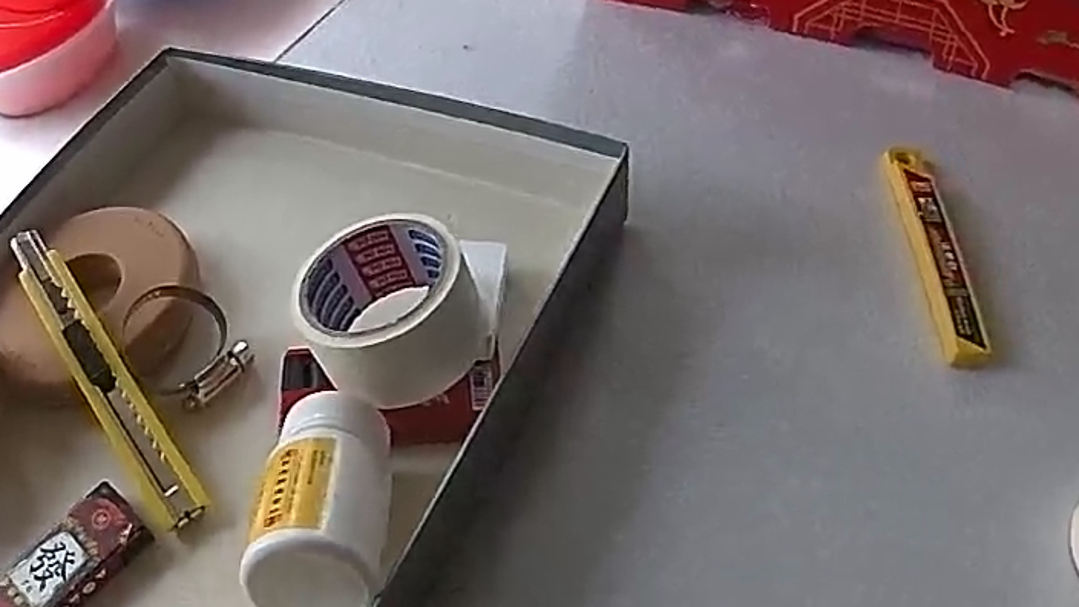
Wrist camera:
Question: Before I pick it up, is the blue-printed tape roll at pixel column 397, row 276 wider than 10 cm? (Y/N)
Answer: N.

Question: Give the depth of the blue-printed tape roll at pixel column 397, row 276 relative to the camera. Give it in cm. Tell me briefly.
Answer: Around 29.7 cm.

